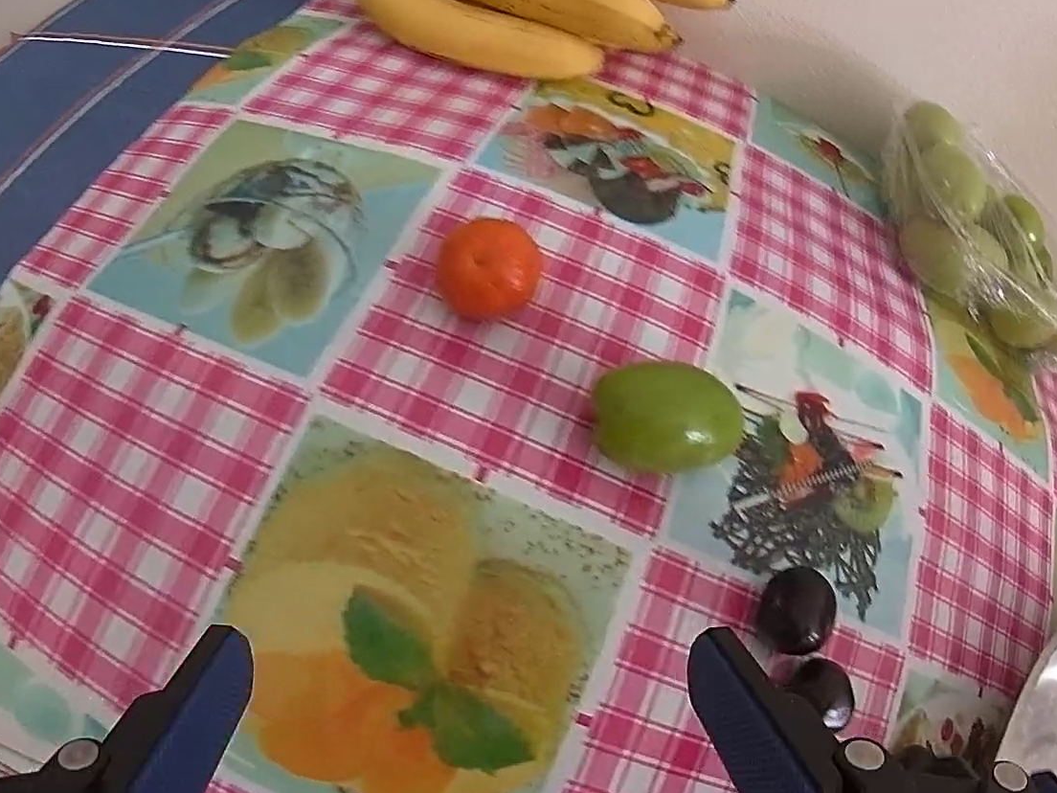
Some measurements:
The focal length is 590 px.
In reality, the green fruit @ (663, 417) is 3 cm wide.
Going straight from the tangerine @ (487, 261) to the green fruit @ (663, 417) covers 8 cm.
